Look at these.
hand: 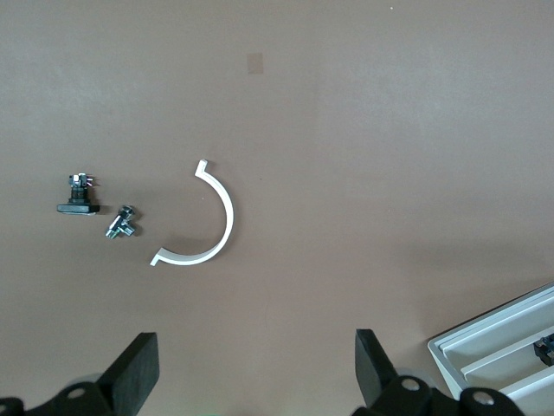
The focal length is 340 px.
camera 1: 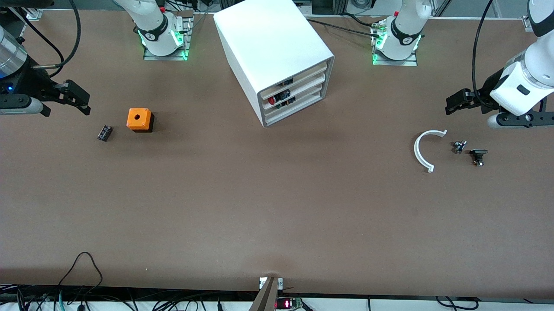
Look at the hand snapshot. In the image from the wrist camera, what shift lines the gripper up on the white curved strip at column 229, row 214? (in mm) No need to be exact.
You'd go 73 mm to the left and 24 mm up.

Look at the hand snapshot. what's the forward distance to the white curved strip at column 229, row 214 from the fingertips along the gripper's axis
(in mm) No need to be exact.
384 mm or so.

